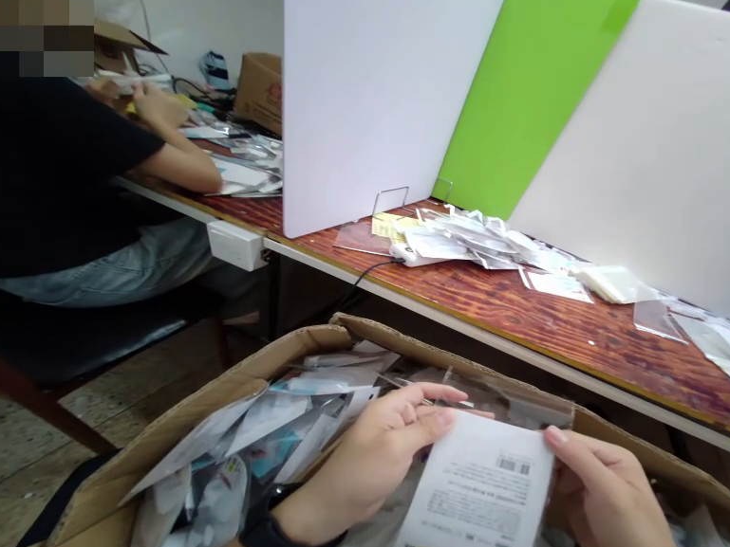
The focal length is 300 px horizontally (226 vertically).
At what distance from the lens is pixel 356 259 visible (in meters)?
0.529

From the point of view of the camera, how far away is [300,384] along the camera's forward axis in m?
0.404

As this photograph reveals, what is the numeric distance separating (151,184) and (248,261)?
10.32 inches

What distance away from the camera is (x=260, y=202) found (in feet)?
2.202

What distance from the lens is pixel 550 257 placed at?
2.109ft

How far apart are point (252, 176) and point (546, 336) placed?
70.2 centimetres

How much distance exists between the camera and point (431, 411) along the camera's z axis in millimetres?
215

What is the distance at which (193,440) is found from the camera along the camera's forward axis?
306 mm

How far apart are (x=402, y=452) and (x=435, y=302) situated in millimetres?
304

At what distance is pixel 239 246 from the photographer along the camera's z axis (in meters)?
0.567

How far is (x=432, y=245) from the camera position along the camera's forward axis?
1.815 ft

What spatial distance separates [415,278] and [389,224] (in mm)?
246

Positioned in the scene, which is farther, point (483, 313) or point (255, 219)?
point (255, 219)

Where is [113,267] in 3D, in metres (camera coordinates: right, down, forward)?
(-0.437, -0.010, 0.658)

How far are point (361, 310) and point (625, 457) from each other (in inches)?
42.24

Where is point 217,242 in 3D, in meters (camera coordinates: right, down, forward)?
(-0.240, -0.067, 0.584)

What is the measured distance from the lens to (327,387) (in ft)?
1.297

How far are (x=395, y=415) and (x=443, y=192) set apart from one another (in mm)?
894

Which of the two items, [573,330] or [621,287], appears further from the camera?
[621,287]

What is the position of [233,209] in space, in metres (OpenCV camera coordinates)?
(-0.223, -0.150, 0.610)

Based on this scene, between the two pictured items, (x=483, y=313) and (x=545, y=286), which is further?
(x=545, y=286)
